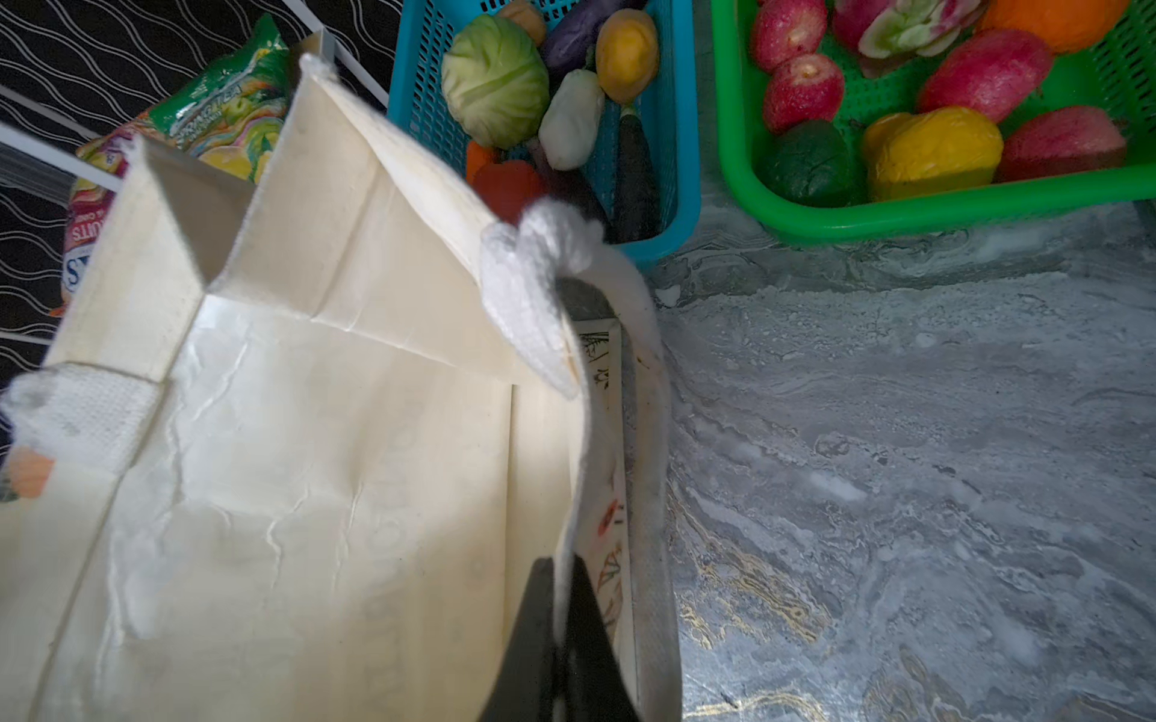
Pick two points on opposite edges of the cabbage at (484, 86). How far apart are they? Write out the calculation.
Actual size: about 9.0 cm
Endpoints: (448, 106), (540, 58)
Size in pixels = sqrt((540 - 448)^2 + (106 - 58)^2) = 104 px
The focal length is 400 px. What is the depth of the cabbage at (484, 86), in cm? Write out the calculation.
Distance from the camera = focal length * actual size / size in pixels = 400 * 9.0 / 104 = 34.6 cm
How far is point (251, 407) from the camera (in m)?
0.176
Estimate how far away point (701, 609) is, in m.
0.293
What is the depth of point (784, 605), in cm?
27.6
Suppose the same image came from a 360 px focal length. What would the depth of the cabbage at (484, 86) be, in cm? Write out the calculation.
Distance from the camera = focal length * actual size / size in pixels = 360 * 9.0 / 104 = 31.2 cm
